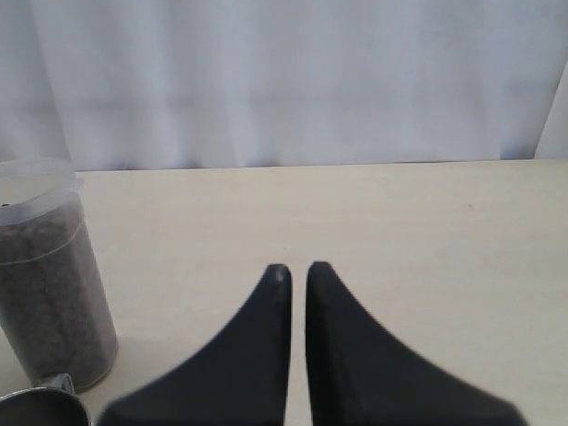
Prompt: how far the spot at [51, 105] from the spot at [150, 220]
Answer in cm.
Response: 28.6

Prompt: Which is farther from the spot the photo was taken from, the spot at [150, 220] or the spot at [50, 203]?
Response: spot at [150, 220]

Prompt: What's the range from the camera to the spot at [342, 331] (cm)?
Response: 8.2

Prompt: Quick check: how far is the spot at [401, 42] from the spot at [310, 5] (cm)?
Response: 14.2

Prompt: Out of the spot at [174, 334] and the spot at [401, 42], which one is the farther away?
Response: spot at [401, 42]

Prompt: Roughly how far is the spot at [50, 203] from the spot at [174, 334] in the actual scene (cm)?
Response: 17.9

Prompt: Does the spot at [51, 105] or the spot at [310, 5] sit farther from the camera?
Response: spot at [51, 105]

